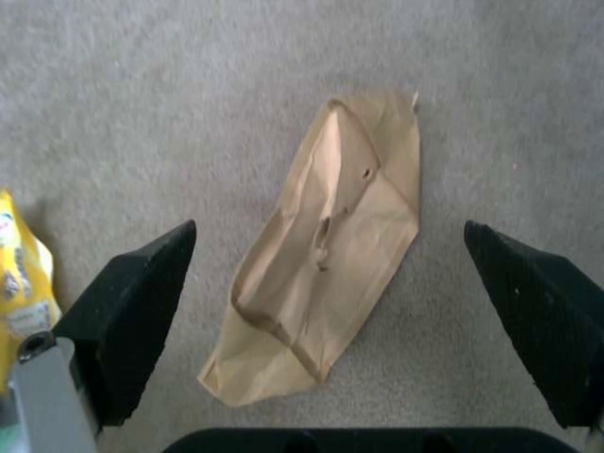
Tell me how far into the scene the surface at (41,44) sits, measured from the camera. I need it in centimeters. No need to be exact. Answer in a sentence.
The depth of the surface at (41,44) is 33 cm.
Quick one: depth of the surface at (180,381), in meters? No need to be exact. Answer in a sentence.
The estimated depth of the surface at (180,381) from the camera is 0.23 m.
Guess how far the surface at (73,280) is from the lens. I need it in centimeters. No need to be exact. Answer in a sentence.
The estimated depth of the surface at (73,280) from the camera is 26 cm.
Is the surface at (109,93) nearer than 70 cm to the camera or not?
Yes
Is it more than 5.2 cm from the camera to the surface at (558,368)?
Yes
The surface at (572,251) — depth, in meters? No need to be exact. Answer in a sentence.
In this image, the depth of the surface at (572,251) is roughly 0.22 m.
